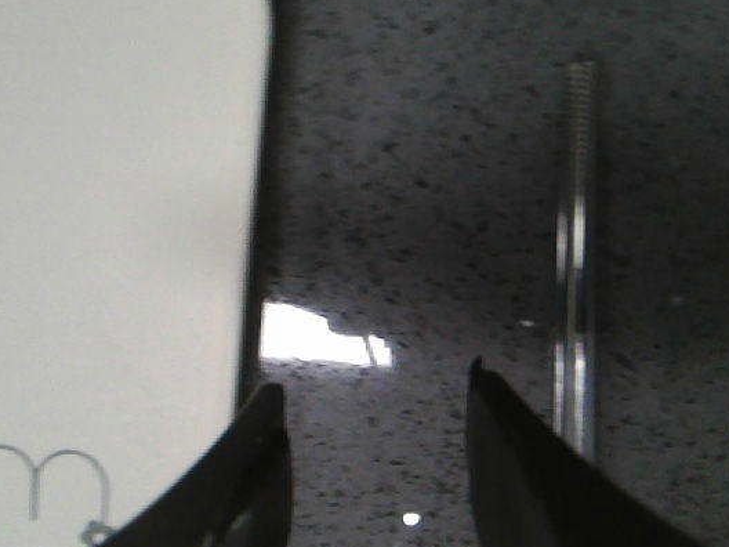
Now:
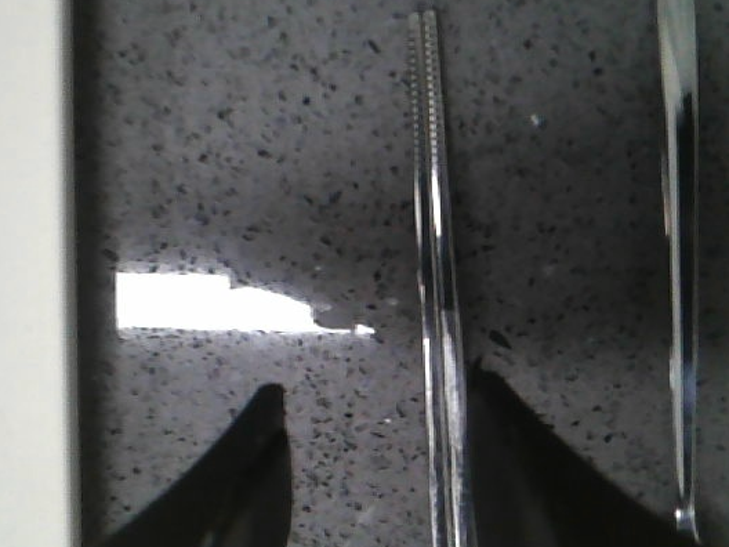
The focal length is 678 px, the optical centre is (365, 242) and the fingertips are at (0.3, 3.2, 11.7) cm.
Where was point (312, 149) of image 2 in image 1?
[466, 182]
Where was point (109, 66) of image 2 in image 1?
[291, 102]
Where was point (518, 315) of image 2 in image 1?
[644, 341]
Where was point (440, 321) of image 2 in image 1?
[572, 343]
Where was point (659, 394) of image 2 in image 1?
out of view
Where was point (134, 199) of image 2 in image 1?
[300, 221]
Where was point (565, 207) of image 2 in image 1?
[696, 243]
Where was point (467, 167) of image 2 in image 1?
[608, 203]
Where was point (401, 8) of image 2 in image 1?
[561, 58]
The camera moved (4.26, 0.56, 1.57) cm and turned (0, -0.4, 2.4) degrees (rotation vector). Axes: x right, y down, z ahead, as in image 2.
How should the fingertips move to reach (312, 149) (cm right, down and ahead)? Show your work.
Same point in image 1: (466, 182)
Lens distortion: small
Corrected for the turn = (466, 182) rotated by (0, 0.4, -2.4) degrees = (468, 178)
Shift in x = 468 − 312 = 156 px
Pixels from centre = 468 − 365 = 103 px
Depth = (focal length × move right − pixels from centre × move ahead) ÷ shift = (678 × 4.26 − 103 × 1.57) ÷ 156 = (2888.28 − 161.71) ÷ 156 = 2726.57 ÷ 156 = 17.5 cm
Right of the camera = (x − centre x) × depth ÷ focal length = (312 − 365) × 17.5 ÷ 678 = -1.4 cm
Down from the camera = (y − centre y) × depth ÷ focal length = (149 − 242) × 17.5 ÷ 678 = -2.4 cm
Offset = (right, down, depth) − fingertips = (-1.4, -2.4, 17.5) − (0.3, 3.2, 11.7) = (-1.7, -5.6, 5.8) cm
Between the fingers? no
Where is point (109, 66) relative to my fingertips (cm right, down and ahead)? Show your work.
Same point in image 1: (291, 102)
Lens distortion: small
Corrected for the turn = (291, 102) rotated by (0, 0.4, -2.4) degrees = (290, 105)
Shift in x = 290 − 109 = 181 px
Pixels from centre = 290 − 365 = -75 px
Depth = (focal length × move right − pixels from centre × move ahead) ÷ shift = (678 × 4.26 − (-75) × 1.57) ÷ 181 = (2888.28 − (-117.75)) ÷ 181 = 3006.03 ÷ 181 = 16.6 cm
Right of the camera = (x − centre x) × depth ÷ focal length = (109 − 365) × 16.6 ÷ 678 = -6.3 cm
Down from the camera = (y − centre y) × depth ÷ focal length = (66 − 242) × 16.6 ÷ 678 = -4.3 cm
Offset = (right, down, depth) − fingertips = (-6.3, -4.3, 16.6) − (0.3, 3.2, 11.7) = (-6.6, -7.5, 4.9) cm
Between the fingers? no
